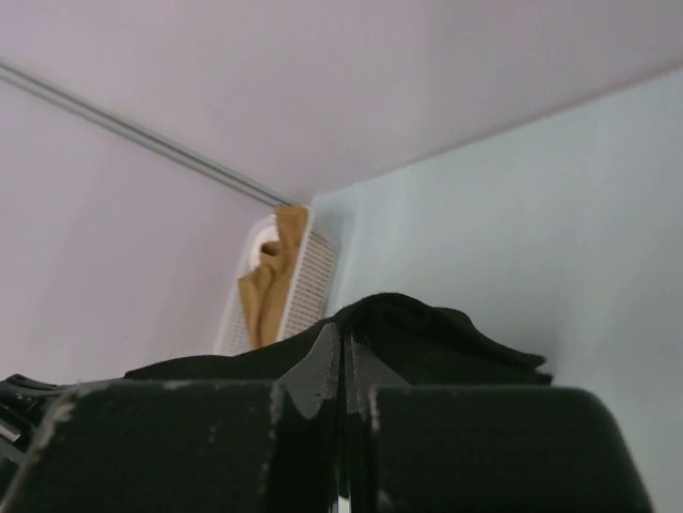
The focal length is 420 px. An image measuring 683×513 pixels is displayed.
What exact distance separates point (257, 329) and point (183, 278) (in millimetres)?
200

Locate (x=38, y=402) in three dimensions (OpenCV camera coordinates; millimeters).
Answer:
(-290, 134, 390)

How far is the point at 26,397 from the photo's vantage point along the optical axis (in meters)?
0.388

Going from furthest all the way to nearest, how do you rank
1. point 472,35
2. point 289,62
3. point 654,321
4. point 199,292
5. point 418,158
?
point 199,292
point 418,158
point 289,62
point 472,35
point 654,321

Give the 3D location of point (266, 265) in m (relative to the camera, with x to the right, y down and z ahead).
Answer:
(-0.165, 0.010, 0.863)

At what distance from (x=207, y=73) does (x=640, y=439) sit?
729 millimetres

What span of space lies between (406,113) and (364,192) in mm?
193

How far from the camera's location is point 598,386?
40.4 centimetres

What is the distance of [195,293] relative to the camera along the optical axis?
2.961 ft

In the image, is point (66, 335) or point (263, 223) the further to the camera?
point (263, 223)

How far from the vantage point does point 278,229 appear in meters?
0.856

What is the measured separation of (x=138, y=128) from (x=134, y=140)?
0.96 inches

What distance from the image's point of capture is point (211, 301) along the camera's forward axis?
0.924 m

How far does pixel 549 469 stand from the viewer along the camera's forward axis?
30mm

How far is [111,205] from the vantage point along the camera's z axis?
803 mm

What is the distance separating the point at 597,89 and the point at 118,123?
81.4 centimetres

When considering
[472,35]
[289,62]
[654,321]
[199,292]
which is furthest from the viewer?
[199,292]

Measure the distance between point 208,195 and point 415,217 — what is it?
0.491 m

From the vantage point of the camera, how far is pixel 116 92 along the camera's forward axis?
76.3cm

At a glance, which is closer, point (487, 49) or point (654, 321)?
point (654, 321)

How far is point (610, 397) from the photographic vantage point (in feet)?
1.289

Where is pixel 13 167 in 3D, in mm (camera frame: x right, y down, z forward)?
(-573, -161, 710)

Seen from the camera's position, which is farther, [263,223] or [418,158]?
[263,223]
